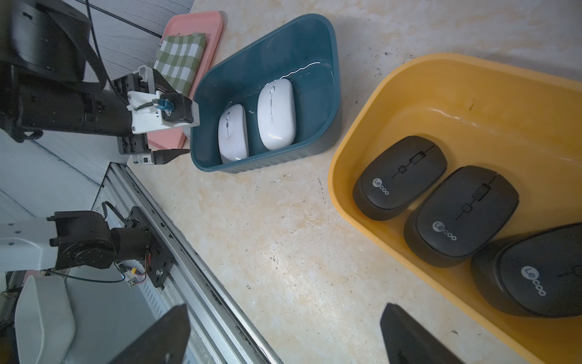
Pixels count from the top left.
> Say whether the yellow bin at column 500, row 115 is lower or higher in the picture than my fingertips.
higher
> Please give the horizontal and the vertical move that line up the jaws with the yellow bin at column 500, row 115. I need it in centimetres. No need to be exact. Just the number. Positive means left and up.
[-19, 6]
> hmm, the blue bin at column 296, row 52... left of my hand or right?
right
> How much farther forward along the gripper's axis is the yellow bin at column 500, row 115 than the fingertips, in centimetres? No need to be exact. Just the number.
13
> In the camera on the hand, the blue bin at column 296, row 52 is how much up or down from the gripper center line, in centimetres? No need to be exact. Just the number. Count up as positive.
12
